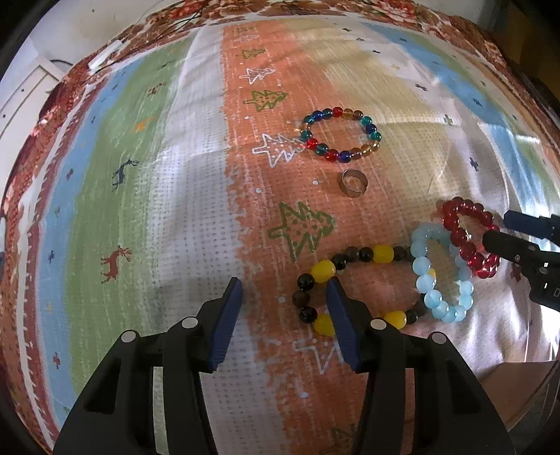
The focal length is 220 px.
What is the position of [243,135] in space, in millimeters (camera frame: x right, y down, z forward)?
(-33, -79, 164)

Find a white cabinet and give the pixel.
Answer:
(21, 95)

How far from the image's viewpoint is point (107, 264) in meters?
0.125

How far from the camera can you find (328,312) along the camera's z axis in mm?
113

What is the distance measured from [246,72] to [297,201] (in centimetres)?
19.0

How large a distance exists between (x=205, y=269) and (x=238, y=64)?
0.258 meters

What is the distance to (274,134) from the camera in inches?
6.42

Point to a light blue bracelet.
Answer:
(422, 264)

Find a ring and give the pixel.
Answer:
(352, 182)

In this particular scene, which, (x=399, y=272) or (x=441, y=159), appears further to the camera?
(x=441, y=159)

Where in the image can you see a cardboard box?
[518,378]

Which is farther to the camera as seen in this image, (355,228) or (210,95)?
(210,95)

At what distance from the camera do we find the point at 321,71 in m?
0.197

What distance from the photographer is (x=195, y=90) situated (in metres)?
0.199

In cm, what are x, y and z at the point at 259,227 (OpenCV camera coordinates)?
(-1.5, -0.2, 13.3)

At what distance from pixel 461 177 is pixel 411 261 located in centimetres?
10.4

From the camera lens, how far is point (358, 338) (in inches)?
2.75

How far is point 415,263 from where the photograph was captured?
110 mm

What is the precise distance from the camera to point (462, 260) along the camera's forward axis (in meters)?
0.117

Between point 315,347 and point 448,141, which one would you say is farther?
point 448,141

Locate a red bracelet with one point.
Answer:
[459,238]

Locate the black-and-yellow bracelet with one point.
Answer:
(322, 271)
